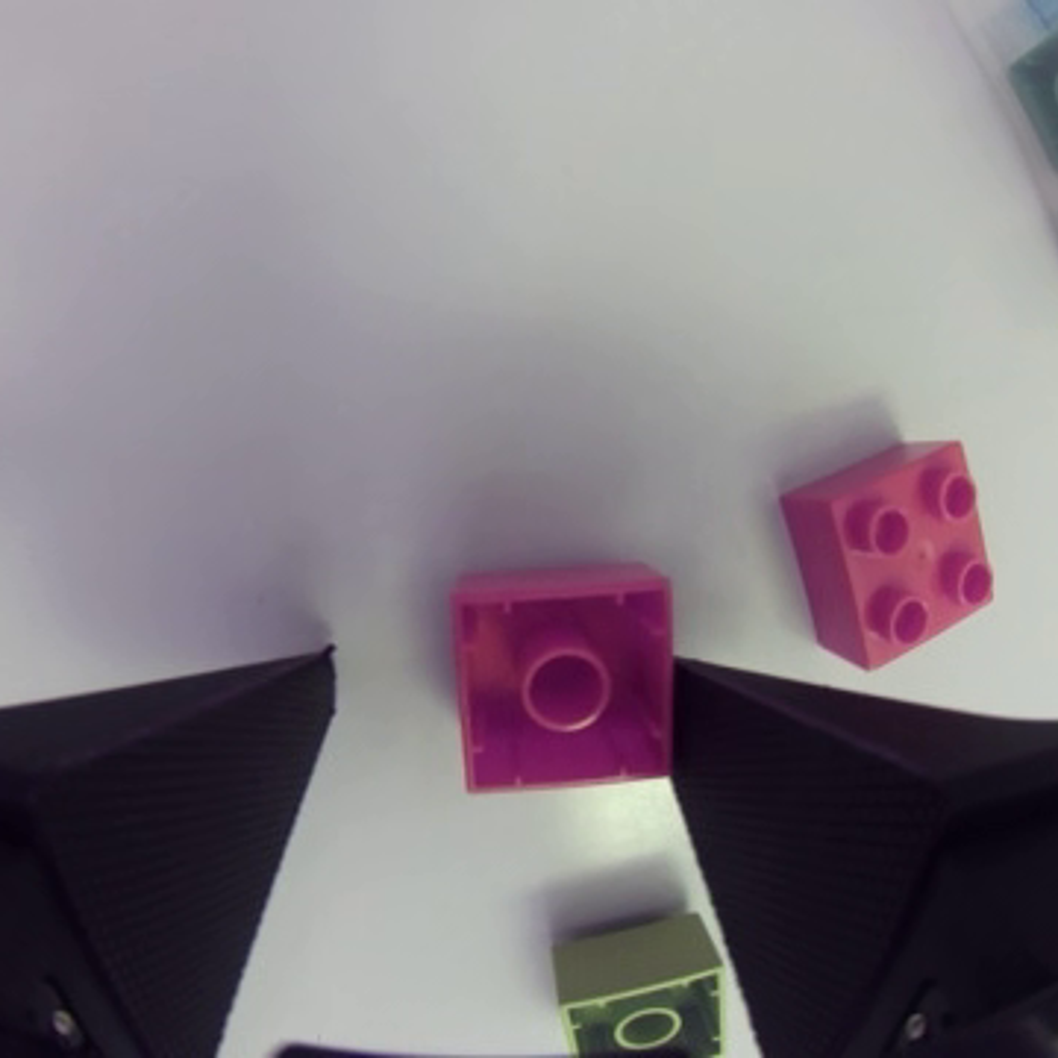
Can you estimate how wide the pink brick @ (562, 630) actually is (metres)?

0.033 metres

